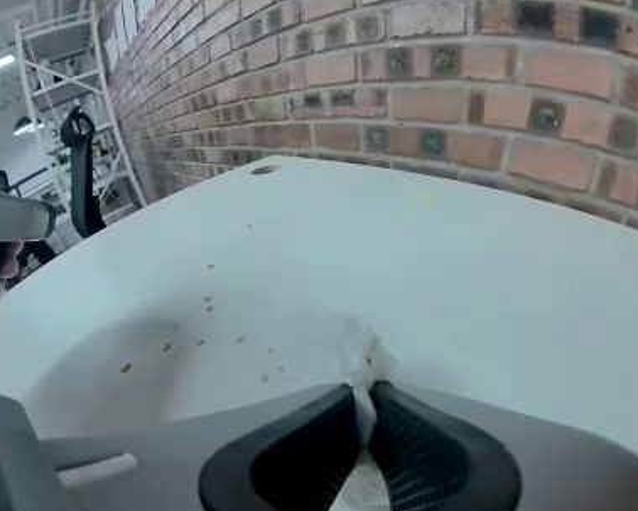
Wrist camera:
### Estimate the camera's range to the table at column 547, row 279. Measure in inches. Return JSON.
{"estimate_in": 5.9}

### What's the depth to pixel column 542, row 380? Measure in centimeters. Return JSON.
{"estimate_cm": 9.4}

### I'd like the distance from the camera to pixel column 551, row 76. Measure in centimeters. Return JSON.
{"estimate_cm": 18.5}

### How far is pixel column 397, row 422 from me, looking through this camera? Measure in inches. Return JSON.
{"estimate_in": 3.0}

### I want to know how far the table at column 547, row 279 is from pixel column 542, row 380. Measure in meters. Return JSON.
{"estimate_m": 0.095}

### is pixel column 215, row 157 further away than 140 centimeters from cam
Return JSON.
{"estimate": false}

